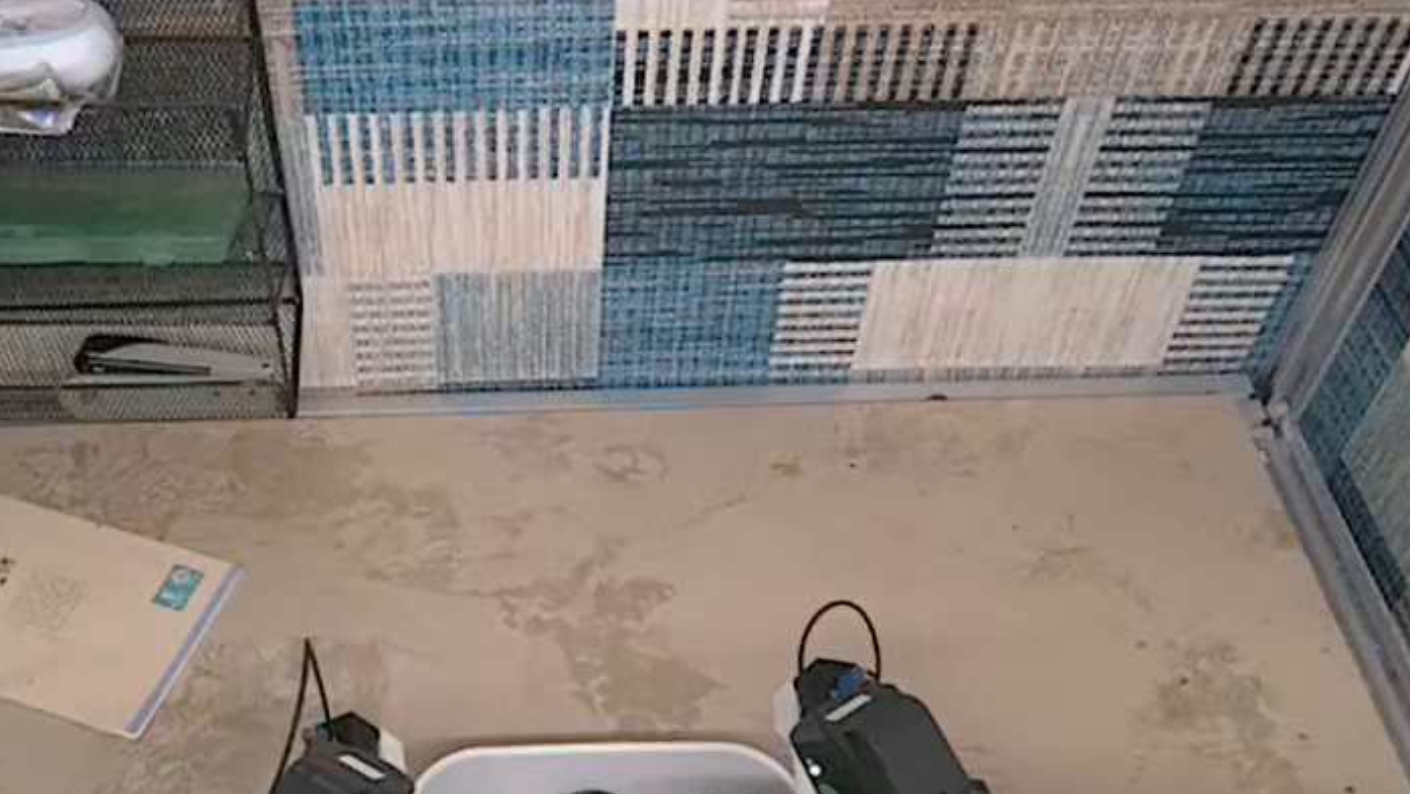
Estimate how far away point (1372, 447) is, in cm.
116.0
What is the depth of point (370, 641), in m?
1.084
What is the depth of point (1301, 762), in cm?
101.6
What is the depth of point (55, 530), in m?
1.152
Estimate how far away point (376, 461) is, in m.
1.195
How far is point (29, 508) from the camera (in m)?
1.160
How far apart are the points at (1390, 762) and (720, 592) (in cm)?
45.6
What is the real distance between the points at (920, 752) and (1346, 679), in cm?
53.6
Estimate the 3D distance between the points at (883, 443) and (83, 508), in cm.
62.1
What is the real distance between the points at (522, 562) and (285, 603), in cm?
17.6
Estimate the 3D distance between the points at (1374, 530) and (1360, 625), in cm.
8.6
